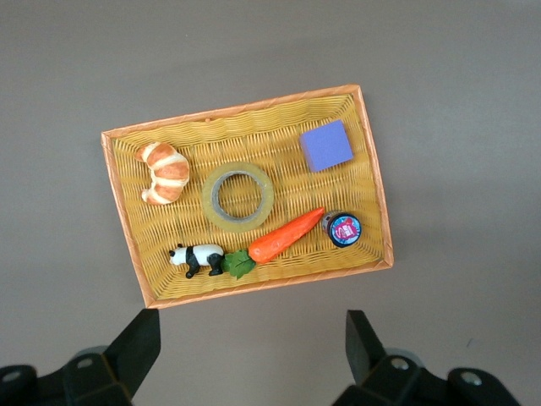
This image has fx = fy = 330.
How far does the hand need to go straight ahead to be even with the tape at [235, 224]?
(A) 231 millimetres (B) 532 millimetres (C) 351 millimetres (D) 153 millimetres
(C)
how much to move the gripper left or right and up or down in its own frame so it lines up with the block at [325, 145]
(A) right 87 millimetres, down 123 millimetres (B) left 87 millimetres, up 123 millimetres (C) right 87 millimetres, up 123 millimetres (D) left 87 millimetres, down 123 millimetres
(C)
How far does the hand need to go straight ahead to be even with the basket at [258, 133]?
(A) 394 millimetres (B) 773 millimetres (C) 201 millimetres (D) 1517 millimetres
(A)
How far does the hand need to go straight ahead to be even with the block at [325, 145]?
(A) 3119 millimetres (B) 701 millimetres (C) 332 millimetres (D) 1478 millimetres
(C)
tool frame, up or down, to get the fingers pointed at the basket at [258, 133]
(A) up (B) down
(A)
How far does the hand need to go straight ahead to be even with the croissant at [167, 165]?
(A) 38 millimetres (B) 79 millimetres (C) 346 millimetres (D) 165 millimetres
(C)
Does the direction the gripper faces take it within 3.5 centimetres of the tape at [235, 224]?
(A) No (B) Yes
(A)
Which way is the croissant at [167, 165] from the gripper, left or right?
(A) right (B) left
(B)
